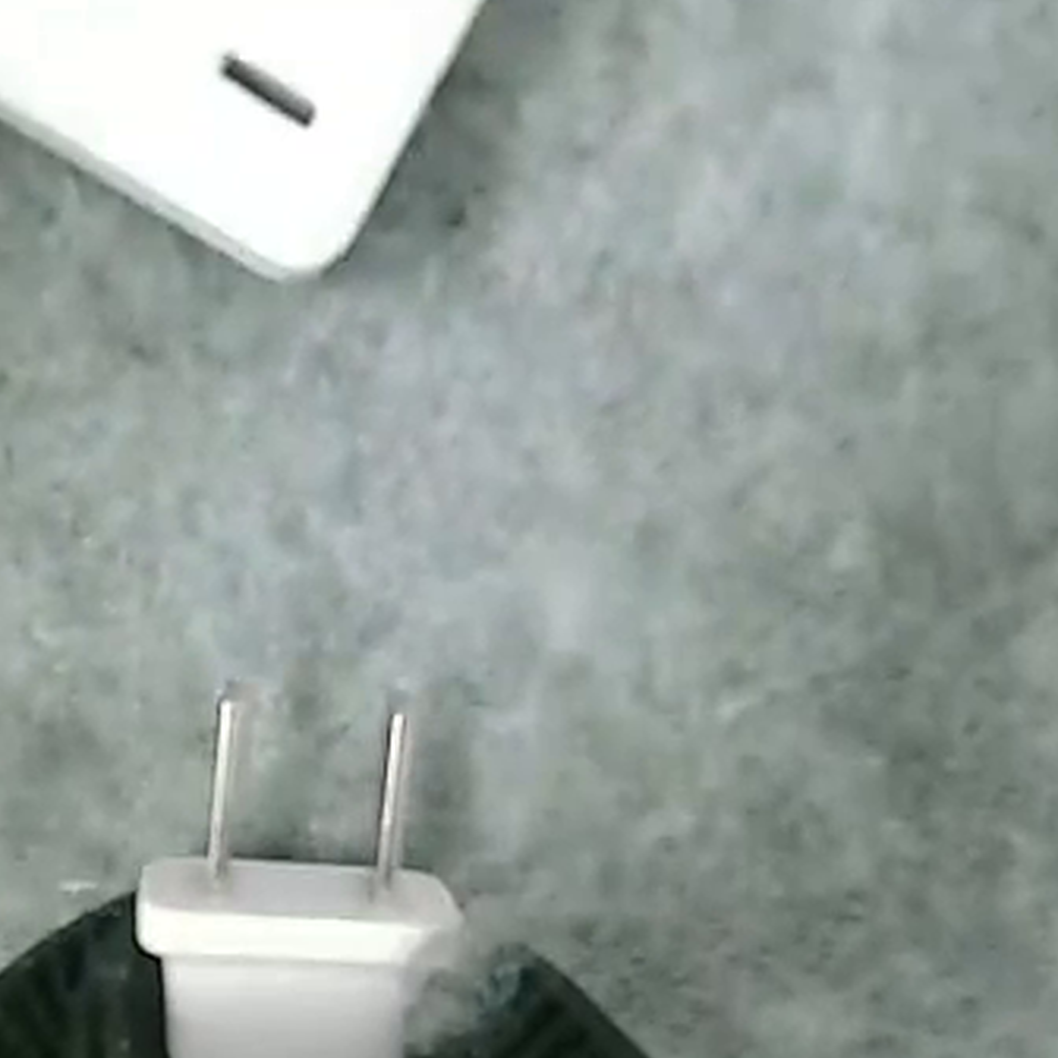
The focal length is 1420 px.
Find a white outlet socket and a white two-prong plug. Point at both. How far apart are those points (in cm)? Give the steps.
White outlet socket: at (247, 92), depth ≈ 9.2 cm
White two-prong plug: at (294, 958), depth ≈ 10.5 cm
Difference in the image plane ≈ 5.8 cm
Depth difference = 10.5 − 9.2 = 1.3 cm
Straight-line distance = √(difference in the image plane² + depth difference²) = √(5.8² + 1.3²) = 5.9 cm
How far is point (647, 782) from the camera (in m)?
0.12
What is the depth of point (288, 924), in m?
0.10
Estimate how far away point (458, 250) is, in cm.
11.4
